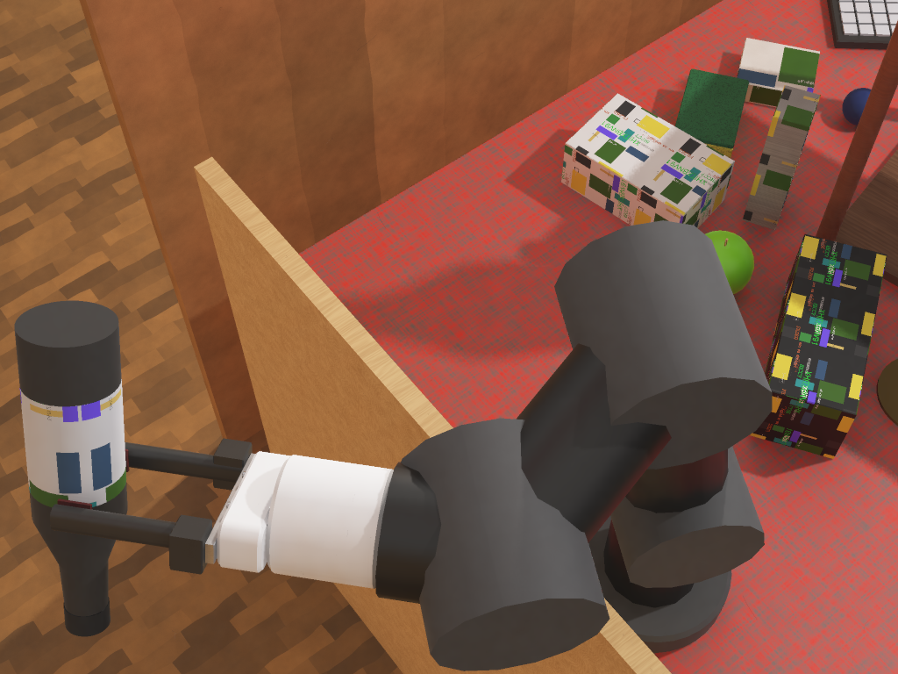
Query: Compute the depth of the sponge at pixel (712, 109) in camera coordinates. Give it in feet.
Result: 4.7 feet.
Query: Along the viewing direction, how far away is the box at pixel (775, 70)? Give it in feet.
Result: 4.8 feet.
Query: How far is the spot at pixel (537, 326) from me, looking through this camera? Give it in feet.
Result: 4.3 feet.
Query: From this vantage point, how far off is the spot at pixel (762, 376)? Give it in feet.
Result: 2.5 feet.
Query: i need the depth for the spot at pixel (791, 190)
Give it in feet.
Result: 4.6 feet.
Query: When you look at this photo, can you tell me which of the two, the spot at pixel (36, 266) or the spot at pixel (718, 613), is positioned farther away from the camera that took it?
Result: The spot at pixel (36, 266).
